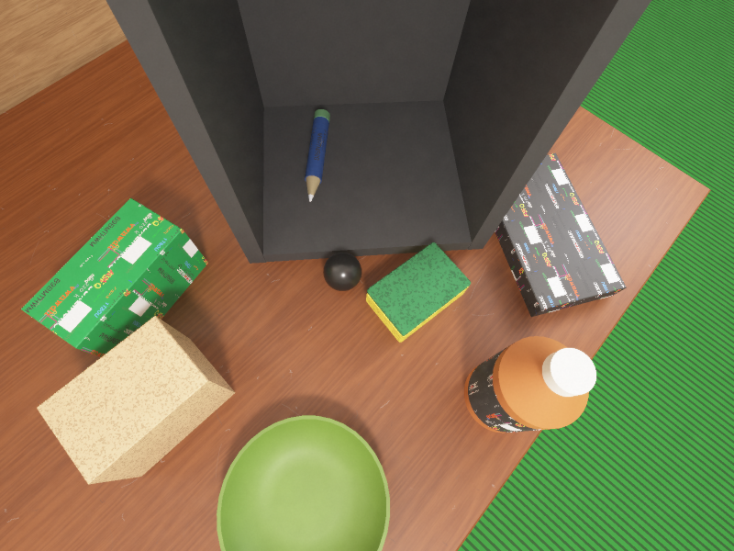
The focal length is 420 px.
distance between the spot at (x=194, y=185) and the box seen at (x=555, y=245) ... 408 mm
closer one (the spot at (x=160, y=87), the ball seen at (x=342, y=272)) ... the spot at (x=160, y=87)
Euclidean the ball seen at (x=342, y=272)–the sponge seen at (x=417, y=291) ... 76 mm
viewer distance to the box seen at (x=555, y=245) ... 445 mm
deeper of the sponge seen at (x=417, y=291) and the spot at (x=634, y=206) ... the spot at (x=634, y=206)
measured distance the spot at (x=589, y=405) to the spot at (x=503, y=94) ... 949 mm
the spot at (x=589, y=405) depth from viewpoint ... 1042 mm
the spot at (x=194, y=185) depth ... 485 mm
